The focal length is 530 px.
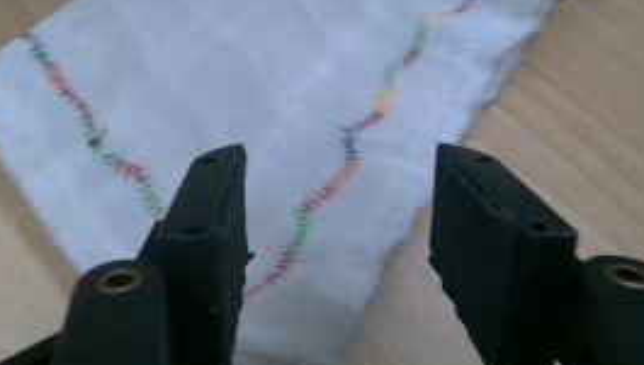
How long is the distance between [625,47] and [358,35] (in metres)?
0.115

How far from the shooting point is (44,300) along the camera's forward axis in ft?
0.466

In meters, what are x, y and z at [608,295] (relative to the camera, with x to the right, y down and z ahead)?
(0.034, 0.013, 0.065)

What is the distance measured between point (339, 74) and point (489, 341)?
5.10 inches

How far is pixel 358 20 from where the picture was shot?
7.97 inches

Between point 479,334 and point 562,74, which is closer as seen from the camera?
point 479,334

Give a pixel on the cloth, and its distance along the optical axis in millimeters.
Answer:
(292,13), 200 millimeters

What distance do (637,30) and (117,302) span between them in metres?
0.244

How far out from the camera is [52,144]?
0.162 metres

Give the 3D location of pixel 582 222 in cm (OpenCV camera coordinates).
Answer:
(8.6, 1.3, 18.1)

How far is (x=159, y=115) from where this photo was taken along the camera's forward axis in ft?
0.567

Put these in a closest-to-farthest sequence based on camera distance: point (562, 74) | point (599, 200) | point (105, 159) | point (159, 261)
point (159, 261) < point (105, 159) < point (599, 200) < point (562, 74)

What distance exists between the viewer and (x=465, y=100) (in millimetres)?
193

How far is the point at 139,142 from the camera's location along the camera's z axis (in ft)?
0.549

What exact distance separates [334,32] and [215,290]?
146mm

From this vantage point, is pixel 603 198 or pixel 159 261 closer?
pixel 159 261

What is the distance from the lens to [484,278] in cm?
8.0

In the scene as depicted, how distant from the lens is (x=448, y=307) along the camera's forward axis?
0.160 metres
